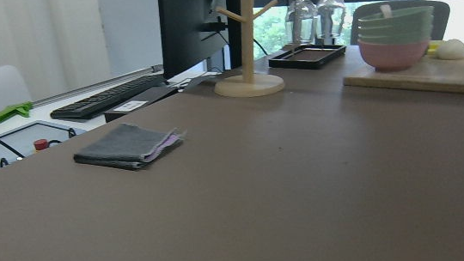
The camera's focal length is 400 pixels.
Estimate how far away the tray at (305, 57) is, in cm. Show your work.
Actual size ≈ 16.7 cm
Edge pixels: (271, 57), (337, 57)
Apparent size = 337 − 271 = 66 px
Distance = focal length × actual size ÷ apparent size = 400 × 16.7 ÷ 66 = 101.2 cm
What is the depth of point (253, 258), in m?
0.34
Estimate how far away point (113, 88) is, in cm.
132.0
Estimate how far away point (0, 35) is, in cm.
235.3
